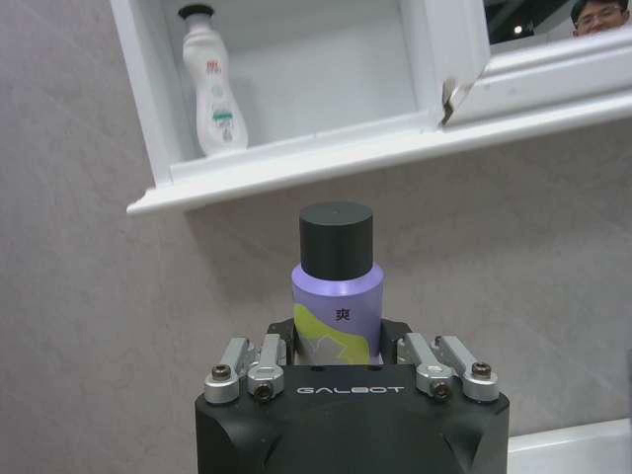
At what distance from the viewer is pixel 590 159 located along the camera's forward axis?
44.5 cm

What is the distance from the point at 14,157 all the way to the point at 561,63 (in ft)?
1.99

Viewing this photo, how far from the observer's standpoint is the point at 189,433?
1.689 feet

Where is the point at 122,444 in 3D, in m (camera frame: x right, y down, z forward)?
(-0.265, 0.277, 0.521)

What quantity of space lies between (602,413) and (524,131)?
39.2cm

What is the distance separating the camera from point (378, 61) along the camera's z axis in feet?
1.46

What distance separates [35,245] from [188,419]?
0.30m

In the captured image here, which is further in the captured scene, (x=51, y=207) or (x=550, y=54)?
(x=51, y=207)

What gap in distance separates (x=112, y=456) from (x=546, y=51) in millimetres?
690

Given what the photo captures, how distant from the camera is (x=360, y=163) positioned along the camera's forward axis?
340mm

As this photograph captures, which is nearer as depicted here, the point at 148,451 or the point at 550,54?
the point at 550,54

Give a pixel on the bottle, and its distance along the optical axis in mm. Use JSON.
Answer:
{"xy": [336, 295], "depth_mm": 176}

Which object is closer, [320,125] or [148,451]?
[320,125]

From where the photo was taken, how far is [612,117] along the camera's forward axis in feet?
1.08

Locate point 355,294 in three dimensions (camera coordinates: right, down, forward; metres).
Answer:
(0.017, 0.024, 0.177)

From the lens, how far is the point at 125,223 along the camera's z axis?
0.48m

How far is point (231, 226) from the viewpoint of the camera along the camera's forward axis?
47.4cm

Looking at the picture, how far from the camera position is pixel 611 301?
46.6 centimetres

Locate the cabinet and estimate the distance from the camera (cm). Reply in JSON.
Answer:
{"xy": [297, 149], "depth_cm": 36.2}
